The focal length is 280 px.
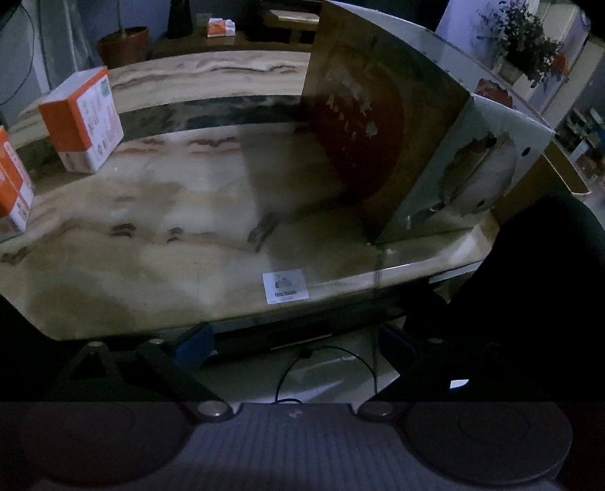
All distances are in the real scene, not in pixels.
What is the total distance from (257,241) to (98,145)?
0.285 m

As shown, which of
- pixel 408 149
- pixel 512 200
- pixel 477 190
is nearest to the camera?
pixel 408 149

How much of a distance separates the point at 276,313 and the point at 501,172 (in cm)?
31.3

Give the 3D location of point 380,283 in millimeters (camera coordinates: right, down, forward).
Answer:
(100, 28, 321)

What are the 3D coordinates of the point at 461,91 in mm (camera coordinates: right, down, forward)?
(128, -130, 159)

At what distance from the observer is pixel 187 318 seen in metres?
0.261

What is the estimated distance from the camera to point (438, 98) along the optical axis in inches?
7.22

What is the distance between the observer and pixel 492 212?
0.437m

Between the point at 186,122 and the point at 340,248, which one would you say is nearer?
the point at 340,248

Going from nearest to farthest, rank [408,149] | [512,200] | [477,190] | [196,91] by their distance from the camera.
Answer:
[408,149], [477,190], [512,200], [196,91]

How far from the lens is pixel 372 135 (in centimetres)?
28.9

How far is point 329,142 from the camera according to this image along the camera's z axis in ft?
1.282

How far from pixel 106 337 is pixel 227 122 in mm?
374

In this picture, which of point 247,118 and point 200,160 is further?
point 247,118

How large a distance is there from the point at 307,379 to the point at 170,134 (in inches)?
23.35

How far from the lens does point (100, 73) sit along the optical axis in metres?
0.245

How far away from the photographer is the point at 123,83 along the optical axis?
0.467 m

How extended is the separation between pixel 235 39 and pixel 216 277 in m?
1.301

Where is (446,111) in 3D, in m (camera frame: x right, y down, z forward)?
(0.122, -0.121, 0.181)

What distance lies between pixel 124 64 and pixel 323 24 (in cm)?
109.3

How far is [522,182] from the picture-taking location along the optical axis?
0.355 metres

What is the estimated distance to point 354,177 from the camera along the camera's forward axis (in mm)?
347

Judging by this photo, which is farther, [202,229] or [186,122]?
[186,122]
